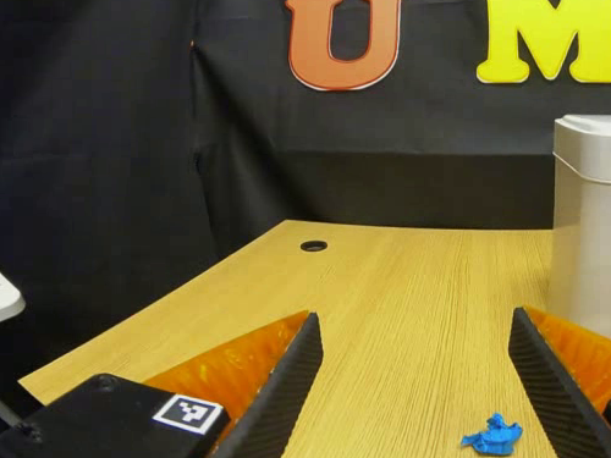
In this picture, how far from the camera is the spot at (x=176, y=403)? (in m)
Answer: Approximately 0.087 m.
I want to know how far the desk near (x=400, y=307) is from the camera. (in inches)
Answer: Approximately 19.1 in.
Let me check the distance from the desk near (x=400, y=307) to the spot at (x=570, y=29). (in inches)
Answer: Approximately 25.9 in.
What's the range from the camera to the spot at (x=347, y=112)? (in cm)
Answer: Approximately 79.0 cm.
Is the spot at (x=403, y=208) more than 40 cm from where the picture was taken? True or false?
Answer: True.
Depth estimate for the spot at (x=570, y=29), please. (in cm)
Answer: Approximately 52.0 cm.
